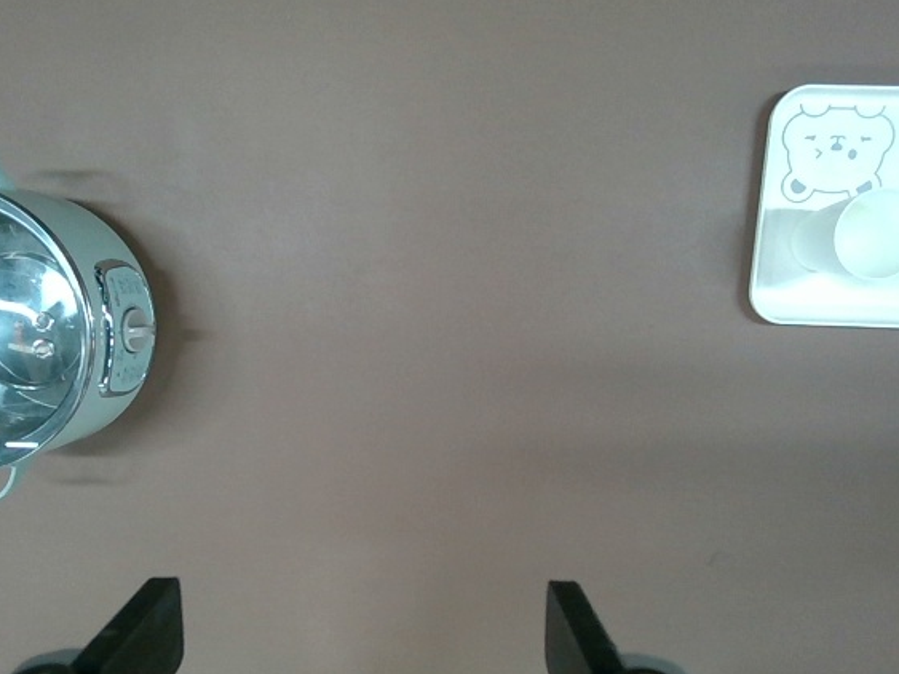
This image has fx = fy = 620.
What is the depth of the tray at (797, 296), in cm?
57.9
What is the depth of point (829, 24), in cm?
56.9
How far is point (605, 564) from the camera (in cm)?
65.9
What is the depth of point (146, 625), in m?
0.131
